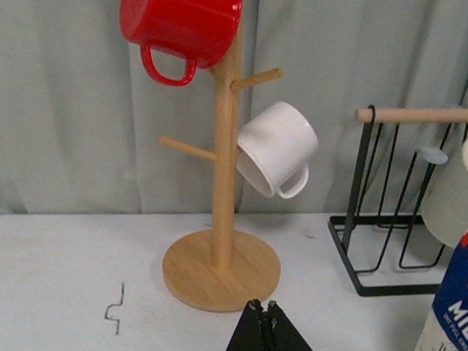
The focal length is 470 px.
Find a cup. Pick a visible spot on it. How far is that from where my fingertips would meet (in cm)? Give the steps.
Where the fingertips would meet: pixel (251, 305), depth ~ 10.2 cm
Cup: pixel (276, 143), depth ~ 43.1 cm
Forward = object depth - fingertip depth = 43.1 - 10.2 = 32.9 cm
Right of the fingertips ~ 5.2 cm
Down from the fingertips ~ -8.0 cm
Total distance = sqrt(forward**2 + right**2 + down**2) = sqrt(32.9**2 + 5.2**2 + (-8.0)**2) = 34.3 cm
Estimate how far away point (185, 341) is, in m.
0.431
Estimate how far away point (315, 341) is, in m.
0.434
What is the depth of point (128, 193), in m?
0.573
